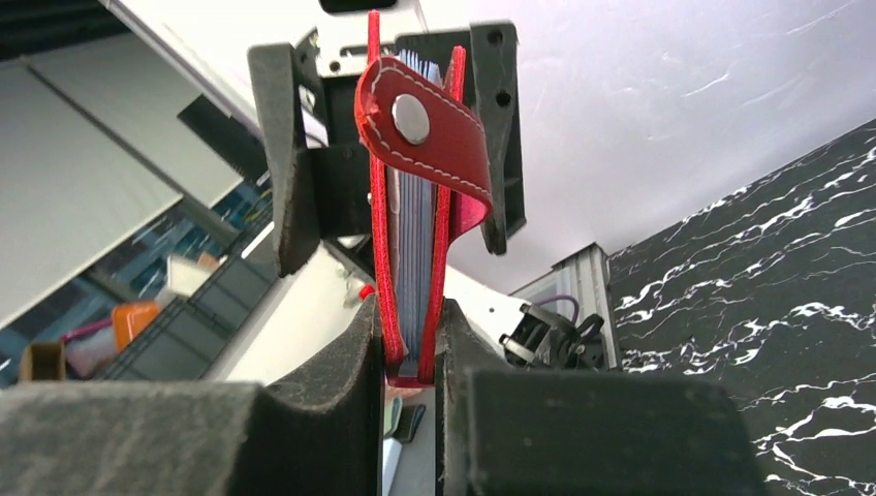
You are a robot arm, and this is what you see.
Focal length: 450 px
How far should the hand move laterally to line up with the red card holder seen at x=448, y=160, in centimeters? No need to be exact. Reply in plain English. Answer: Laterally, the red card holder seen at x=448, y=160 lies away from the gripper tips by 1 cm right.
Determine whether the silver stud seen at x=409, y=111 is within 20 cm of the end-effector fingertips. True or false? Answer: True
